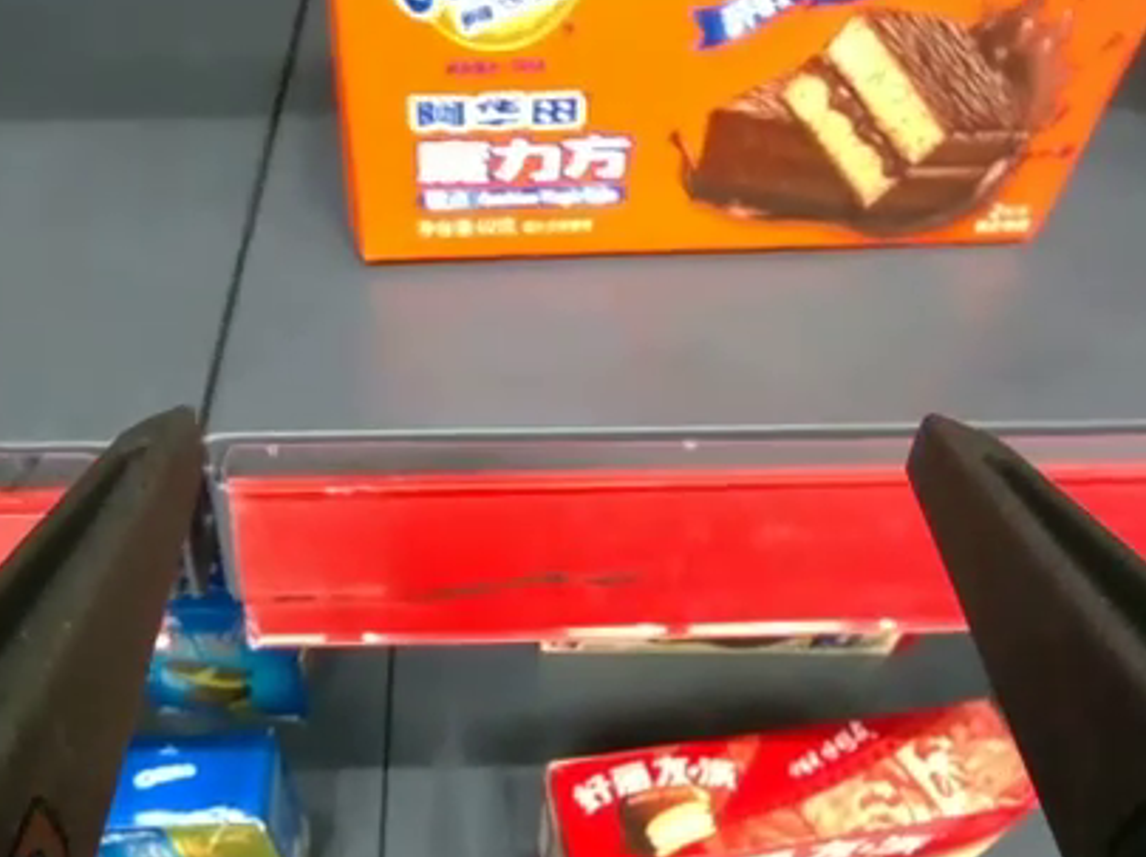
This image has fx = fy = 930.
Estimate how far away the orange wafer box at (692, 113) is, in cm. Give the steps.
Actual span ≈ 17.7 cm
Edge pixels: (340, 113), (1102, 113)
Span in pixels = 1102 − 340 = 762 px
Depth = focal length × actual span ÷ span in pixels = 930 × 17.7 ÷ 762 = 21.6 cm
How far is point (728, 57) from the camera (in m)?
0.205
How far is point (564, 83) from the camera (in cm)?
20.7
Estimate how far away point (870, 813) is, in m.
0.452
